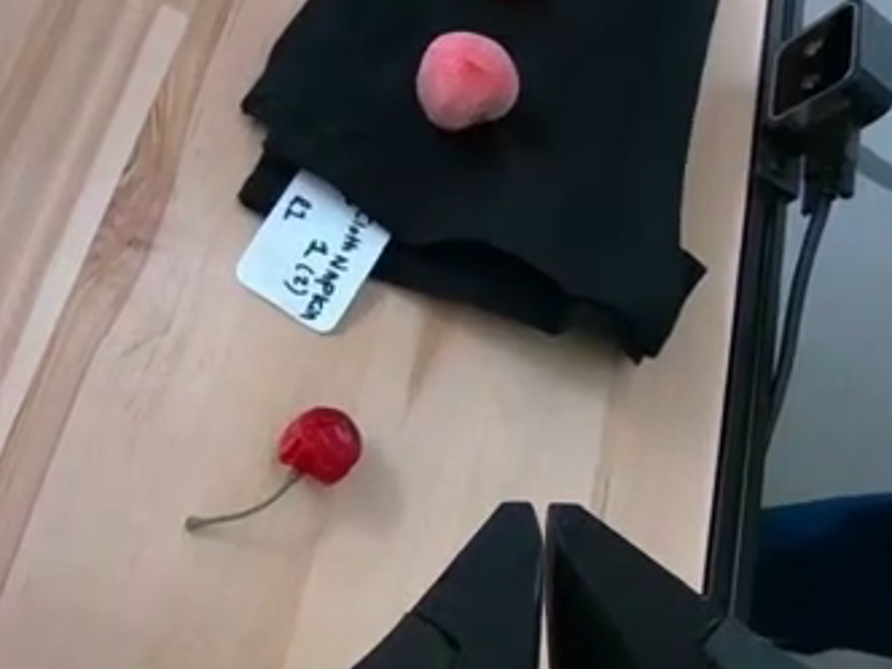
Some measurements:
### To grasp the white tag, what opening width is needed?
3.6 centimetres

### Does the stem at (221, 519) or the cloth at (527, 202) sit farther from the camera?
The cloth

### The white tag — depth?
27.8 centimetres

